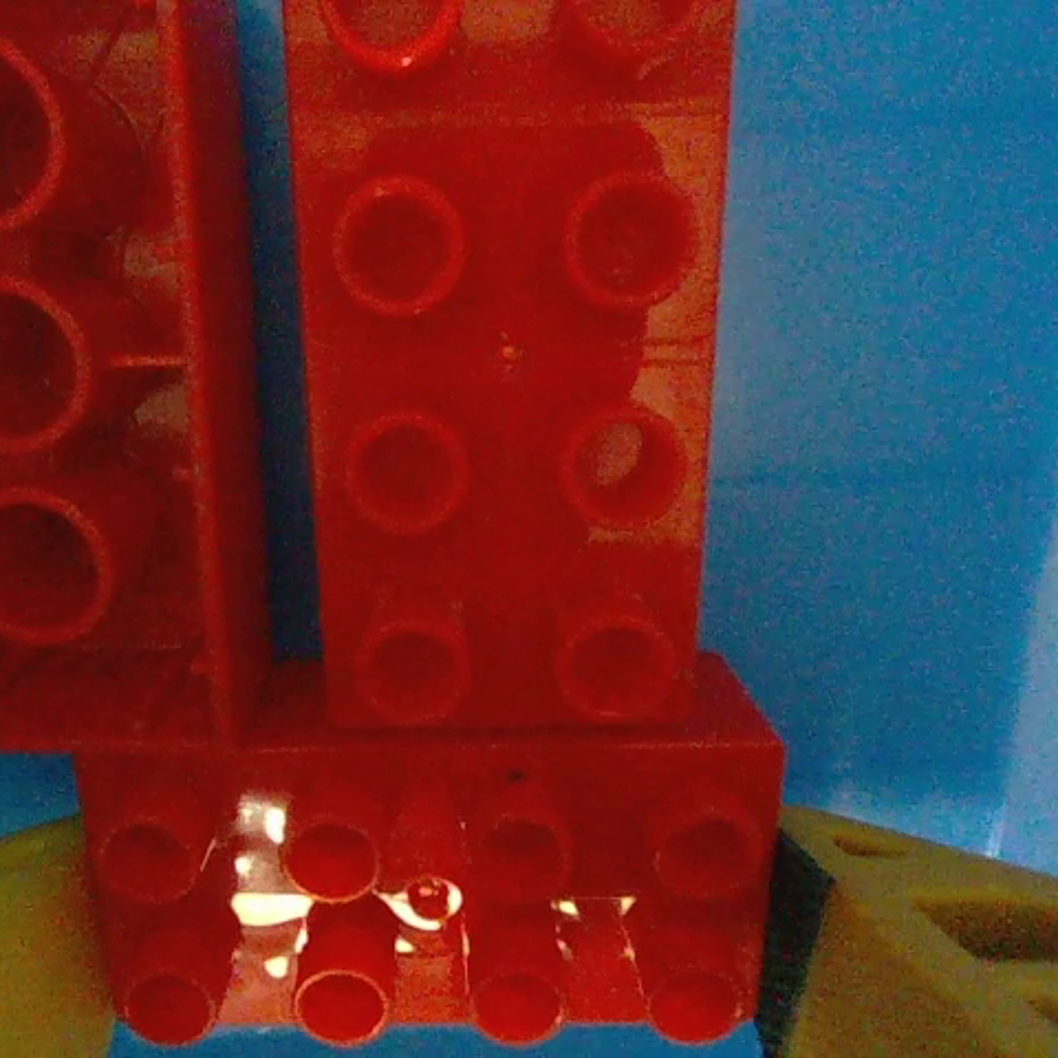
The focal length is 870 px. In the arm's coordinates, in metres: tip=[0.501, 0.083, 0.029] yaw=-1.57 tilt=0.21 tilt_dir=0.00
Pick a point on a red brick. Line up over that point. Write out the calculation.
Red brick: at (430, 882)
Spot straight below the gripper: (433, 858)
Error right in the image ≈ -0.001 m
Error up in the image ≈ 0.006 m (measured in the arm's xy plane; from this camera angle, the point appears below the landing spot)
Image right, in the arm's axes = (cos(yaw), sin(yaw)) = (cos(-1.57), sin(-1.57)) = (0.001, -1.000)
Image up, in the arm's axes = (-sin(yaw), cos(yaw)) = (1.000, 0.001)
Move = error right · image right + error up · image up = -0.001 · (0.001, -1.000) + 0.006 · (1.000, 0.001) = (0.006, 0.001) m
Goal = tip + move = (0.501, 0.083) + (0.006, 0.001) = (0.507, 0.084) m
Distance to move = √(0.006² + 0.001²) = 0.006 m
Lined up before moving (within 0.02 m)? 0.006 < 0.02, so yes
